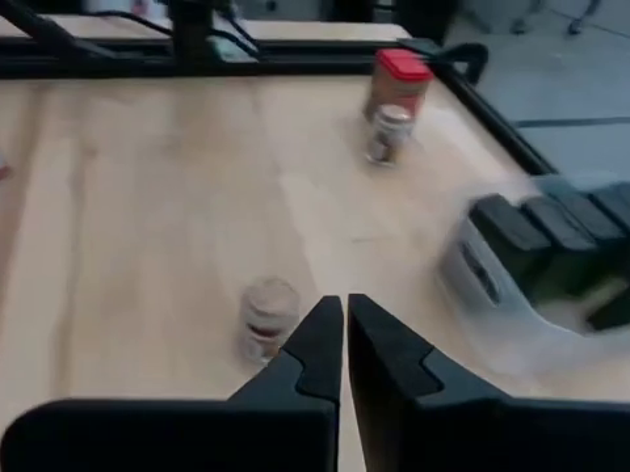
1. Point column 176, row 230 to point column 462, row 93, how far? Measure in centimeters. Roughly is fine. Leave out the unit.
46
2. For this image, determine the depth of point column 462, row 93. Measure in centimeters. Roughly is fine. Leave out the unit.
62
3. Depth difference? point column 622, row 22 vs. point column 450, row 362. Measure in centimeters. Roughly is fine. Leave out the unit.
356
